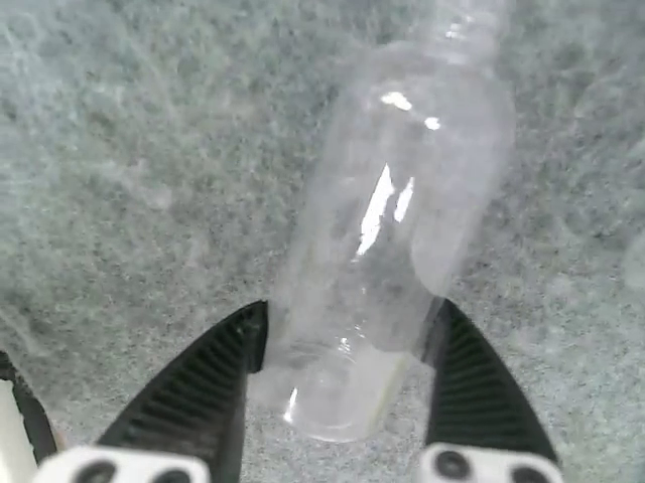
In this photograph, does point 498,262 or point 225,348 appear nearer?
point 225,348

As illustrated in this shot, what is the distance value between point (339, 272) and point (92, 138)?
83 mm

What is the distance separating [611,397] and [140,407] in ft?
0.584

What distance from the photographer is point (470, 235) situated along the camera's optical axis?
0.148 meters

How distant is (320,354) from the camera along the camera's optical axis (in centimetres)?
14.8

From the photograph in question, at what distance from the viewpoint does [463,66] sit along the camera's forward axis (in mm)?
124

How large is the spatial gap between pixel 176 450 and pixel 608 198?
14.4cm

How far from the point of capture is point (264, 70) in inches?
5.05

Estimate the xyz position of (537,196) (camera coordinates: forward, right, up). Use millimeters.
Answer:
(146, 66, 15)

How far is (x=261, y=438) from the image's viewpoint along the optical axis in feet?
0.600

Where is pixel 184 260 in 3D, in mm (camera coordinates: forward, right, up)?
(150, -48, -6)

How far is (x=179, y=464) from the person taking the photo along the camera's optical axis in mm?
74

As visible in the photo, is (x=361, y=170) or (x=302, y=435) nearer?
(x=361, y=170)

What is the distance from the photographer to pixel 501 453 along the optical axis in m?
0.078

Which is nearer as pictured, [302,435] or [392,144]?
[392,144]

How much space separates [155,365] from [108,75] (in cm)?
9.9

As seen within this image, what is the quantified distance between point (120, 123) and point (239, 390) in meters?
0.085

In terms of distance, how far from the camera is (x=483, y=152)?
131mm

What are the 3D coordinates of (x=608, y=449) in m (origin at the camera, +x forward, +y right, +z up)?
(0.194, 0.118, -0.088)

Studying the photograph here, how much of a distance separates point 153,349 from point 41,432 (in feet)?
0.203

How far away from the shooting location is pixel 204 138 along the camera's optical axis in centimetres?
13.5
